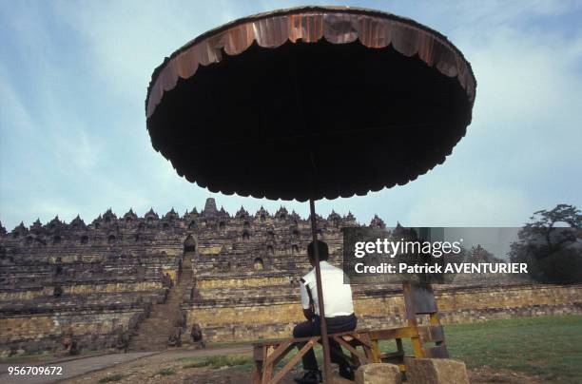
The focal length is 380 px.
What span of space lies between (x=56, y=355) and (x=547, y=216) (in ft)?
131

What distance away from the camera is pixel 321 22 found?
2.51 meters

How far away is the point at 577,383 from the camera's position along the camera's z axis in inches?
161

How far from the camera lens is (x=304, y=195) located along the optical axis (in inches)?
226

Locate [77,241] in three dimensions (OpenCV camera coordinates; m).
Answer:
(-23.11, 5.41, 41.47)

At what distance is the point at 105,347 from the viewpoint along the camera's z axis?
1627cm

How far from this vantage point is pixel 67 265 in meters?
31.8

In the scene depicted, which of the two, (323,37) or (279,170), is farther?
(279,170)

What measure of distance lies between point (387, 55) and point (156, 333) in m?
17.1

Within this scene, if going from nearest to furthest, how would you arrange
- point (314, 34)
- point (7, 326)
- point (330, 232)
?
point (314, 34), point (7, 326), point (330, 232)

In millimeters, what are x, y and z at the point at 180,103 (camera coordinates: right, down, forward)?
(-1060, -851, 3666)

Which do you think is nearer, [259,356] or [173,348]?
[259,356]

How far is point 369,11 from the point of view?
254cm

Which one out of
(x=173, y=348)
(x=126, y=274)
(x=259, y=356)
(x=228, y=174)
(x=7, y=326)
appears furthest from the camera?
(x=126, y=274)

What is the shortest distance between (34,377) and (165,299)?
1386 cm

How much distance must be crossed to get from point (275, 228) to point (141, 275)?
22013mm

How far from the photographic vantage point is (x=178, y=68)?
280 centimetres

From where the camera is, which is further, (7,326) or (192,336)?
(7,326)

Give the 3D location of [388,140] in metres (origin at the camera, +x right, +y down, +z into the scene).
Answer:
(1.19, -0.64, 4.70)

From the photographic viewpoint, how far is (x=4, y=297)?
79.3 ft

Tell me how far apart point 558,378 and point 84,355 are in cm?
1517

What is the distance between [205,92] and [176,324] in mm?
16163

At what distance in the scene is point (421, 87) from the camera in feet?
12.1
